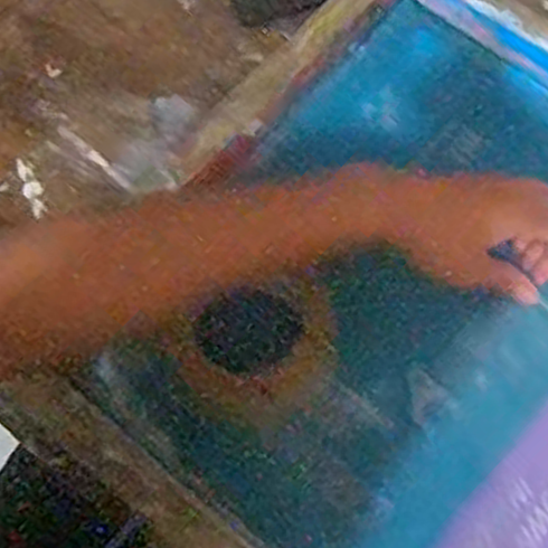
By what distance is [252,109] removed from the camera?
61.9 cm

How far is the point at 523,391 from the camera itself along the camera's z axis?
0.565m

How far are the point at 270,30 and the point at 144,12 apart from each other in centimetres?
10.0

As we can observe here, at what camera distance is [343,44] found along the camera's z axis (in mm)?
641

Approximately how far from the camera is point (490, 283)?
0.578 meters

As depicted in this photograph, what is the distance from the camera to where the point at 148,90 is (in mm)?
685

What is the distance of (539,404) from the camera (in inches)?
22.12

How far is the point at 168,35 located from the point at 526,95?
0.285 meters

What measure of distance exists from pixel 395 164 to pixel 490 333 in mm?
133

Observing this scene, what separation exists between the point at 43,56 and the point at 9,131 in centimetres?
6.8

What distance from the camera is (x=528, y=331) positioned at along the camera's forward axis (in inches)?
22.60

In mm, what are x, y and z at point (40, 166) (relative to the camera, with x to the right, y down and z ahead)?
(-166, -78, 656)

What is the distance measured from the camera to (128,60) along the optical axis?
697mm

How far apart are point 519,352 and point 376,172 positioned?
0.513ft

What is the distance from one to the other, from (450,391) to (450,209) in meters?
0.122

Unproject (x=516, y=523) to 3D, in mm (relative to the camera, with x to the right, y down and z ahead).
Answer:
(155, 160, 538)

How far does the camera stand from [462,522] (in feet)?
1.777

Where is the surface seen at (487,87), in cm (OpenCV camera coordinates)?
(16.3, -14.2, 64.9)
